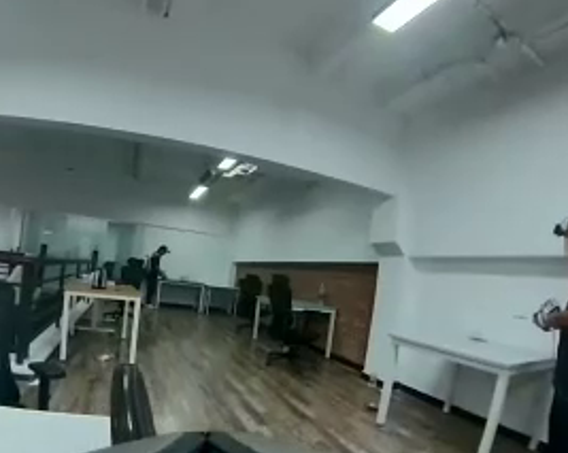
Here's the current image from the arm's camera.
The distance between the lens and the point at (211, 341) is 4.65 m.
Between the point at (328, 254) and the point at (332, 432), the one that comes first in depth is the point at (332, 432).
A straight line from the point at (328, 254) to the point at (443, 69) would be 2.95 m long.
